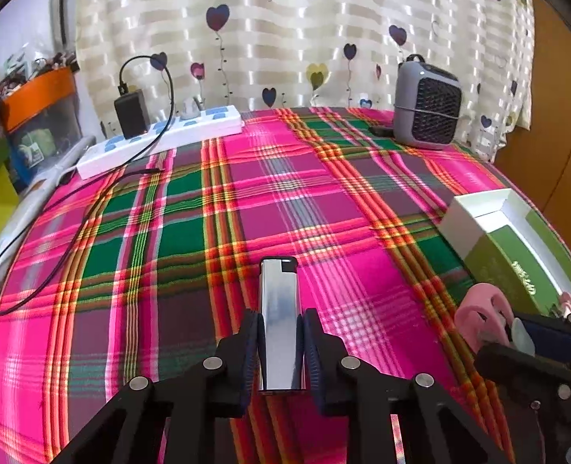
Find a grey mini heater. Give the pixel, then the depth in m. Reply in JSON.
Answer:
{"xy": [426, 106], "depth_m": 0.265}

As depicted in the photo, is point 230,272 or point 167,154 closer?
point 230,272

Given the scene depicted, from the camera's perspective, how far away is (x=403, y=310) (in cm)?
13.6

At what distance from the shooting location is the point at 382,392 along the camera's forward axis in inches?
2.27

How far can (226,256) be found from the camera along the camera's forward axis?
16.5cm

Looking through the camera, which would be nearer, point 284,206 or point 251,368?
point 251,368

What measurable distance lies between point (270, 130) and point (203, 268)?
243 millimetres

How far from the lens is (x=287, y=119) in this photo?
0.37m

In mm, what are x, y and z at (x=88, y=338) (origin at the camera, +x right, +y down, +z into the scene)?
(-132, 68, 112)

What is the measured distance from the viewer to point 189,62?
441 mm

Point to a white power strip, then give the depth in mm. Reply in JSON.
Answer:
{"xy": [164, 140], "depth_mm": 289}

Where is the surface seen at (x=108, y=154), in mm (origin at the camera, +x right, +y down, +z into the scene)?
(-243, -115, 263)

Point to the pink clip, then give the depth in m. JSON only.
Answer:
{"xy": [482, 315], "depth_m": 0.071}

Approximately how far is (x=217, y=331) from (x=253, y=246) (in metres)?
0.07

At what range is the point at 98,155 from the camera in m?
0.26

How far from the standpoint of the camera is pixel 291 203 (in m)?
0.21

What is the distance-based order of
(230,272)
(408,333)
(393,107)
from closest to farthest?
(408,333) → (230,272) → (393,107)

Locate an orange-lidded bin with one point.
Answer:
[40,102]

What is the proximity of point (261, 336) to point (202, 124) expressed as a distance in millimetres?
292

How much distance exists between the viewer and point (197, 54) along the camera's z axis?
1.405 feet

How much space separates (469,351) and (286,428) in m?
0.12

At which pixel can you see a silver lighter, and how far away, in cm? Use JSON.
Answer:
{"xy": [280, 317], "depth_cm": 11.3}
